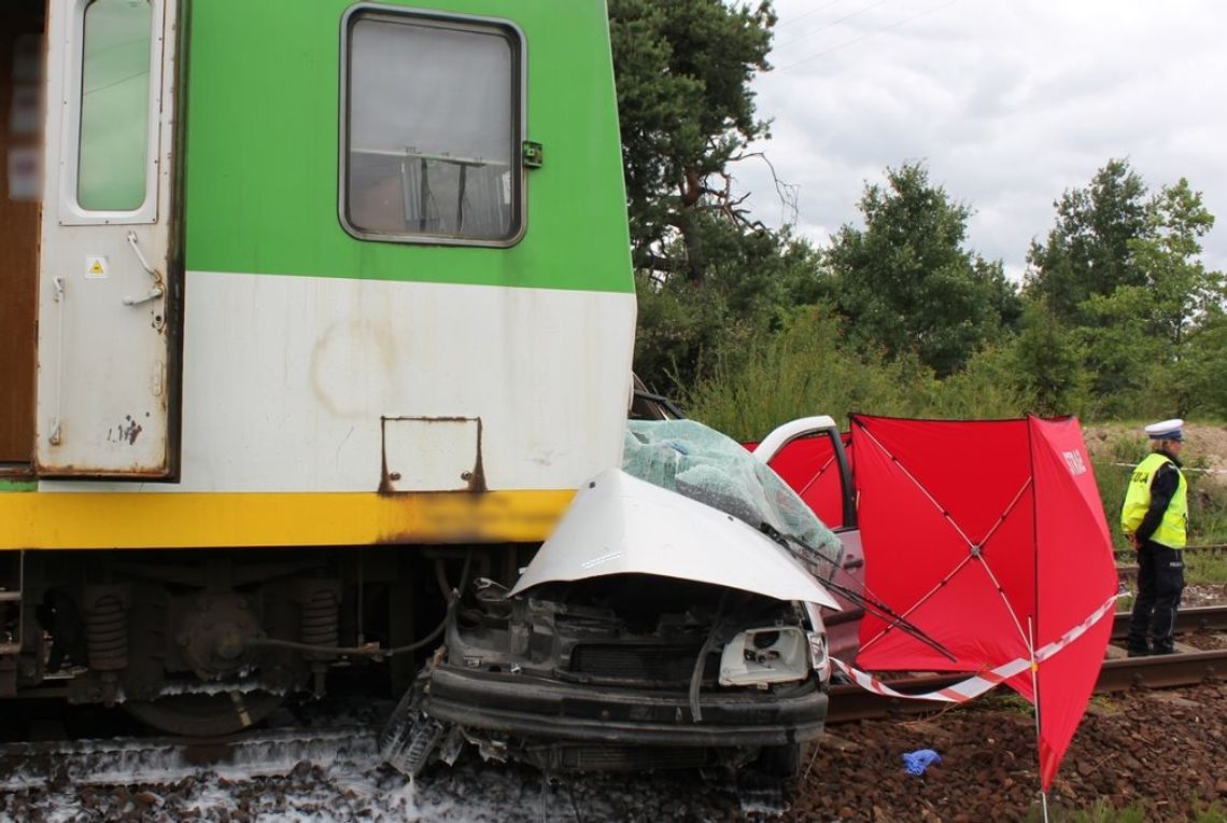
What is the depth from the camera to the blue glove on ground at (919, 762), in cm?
504.7
